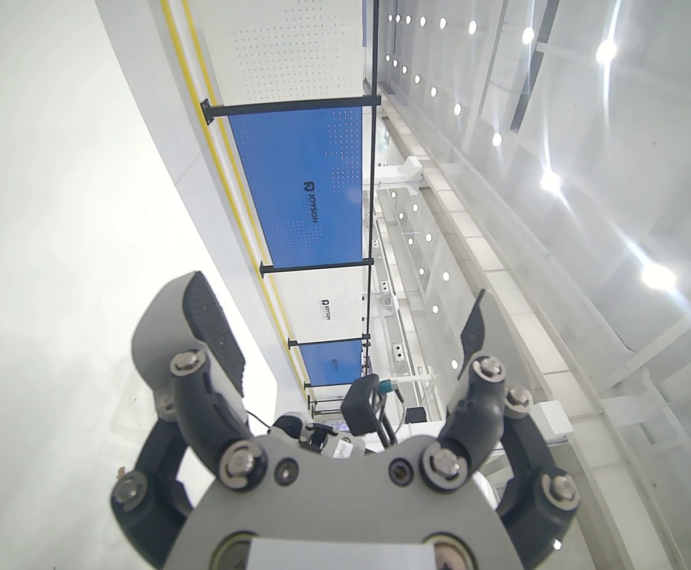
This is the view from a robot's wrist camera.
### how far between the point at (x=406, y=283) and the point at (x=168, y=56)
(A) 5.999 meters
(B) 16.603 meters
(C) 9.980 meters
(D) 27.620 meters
A

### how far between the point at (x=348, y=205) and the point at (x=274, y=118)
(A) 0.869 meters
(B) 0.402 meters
A

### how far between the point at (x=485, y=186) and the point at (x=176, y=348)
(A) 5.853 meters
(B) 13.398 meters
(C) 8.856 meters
A

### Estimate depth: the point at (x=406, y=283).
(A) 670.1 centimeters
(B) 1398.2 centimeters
A

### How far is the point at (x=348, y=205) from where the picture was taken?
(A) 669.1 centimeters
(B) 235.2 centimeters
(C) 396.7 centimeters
B

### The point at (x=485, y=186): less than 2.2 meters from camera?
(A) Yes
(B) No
B

